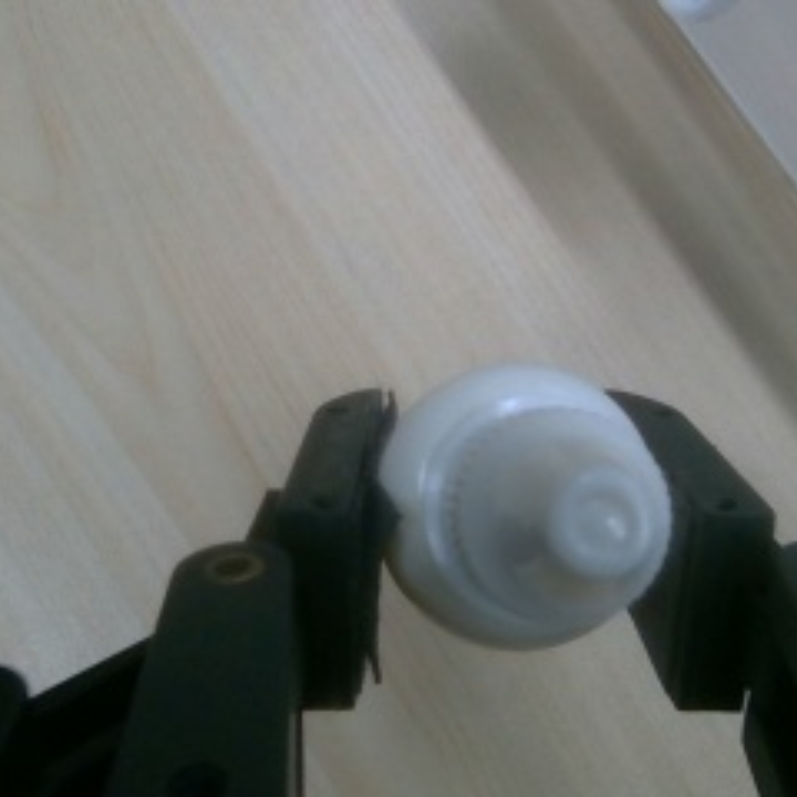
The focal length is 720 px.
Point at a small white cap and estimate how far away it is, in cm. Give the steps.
Pixel: (519, 473)
Endpoints: (392, 570), (642, 446)
Size in the image = sqrt((642 - 392)^2 + (570 - 446)^2) = 279 px
True size: about 3.1 cm
Distance from the camera = focal length * true size / size in the image = 720 * 3.1 / 279 = 8.0 cm
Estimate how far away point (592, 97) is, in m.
0.17
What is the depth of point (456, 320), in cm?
16.5
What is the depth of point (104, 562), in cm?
15.5
